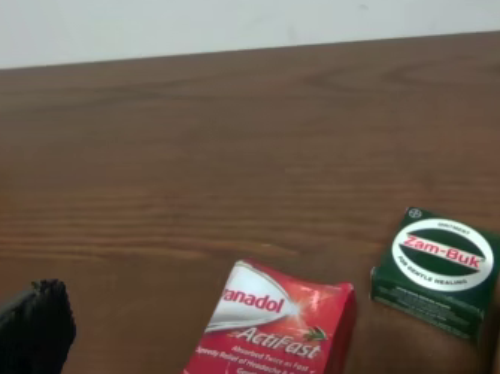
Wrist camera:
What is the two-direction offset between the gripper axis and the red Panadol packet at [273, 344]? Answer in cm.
Left by 0.5 cm; down by 11.9 cm.
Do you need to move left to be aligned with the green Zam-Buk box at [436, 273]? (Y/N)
N.
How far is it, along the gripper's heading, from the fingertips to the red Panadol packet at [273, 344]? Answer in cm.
About 9.0 cm.
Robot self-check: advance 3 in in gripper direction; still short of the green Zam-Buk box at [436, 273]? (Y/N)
Y.
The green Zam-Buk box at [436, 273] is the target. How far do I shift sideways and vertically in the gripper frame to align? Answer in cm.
Right by 8.3 cm; down by 11.6 cm.
